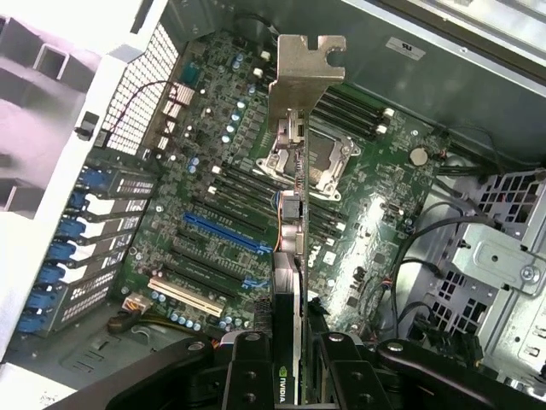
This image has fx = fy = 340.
The distance from the camera to the point at (x=475, y=238) is 0.301 m.
The distance from the camera to the point at (x=107, y=248) is 0.319 m.
The distance from the camera to the point at (x=441, y=396) is 0.089 m.
The distance from the camera to the point at (x=119, y=44) is 0.234 m.
The distance from the camera to the point at (x=259, y=46) is 0.370 m.
